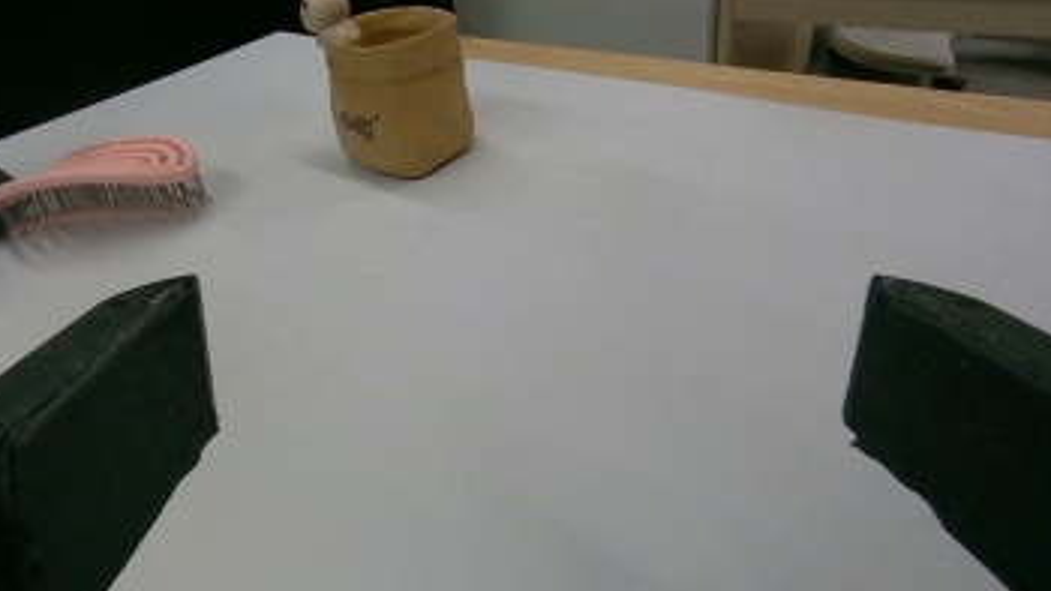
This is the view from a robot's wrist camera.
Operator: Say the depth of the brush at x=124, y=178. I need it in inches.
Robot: 14.1
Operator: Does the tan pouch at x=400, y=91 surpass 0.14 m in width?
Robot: no
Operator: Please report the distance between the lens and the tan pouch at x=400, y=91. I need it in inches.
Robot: 13.4
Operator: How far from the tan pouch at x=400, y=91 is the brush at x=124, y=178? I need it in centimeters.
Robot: 16.1
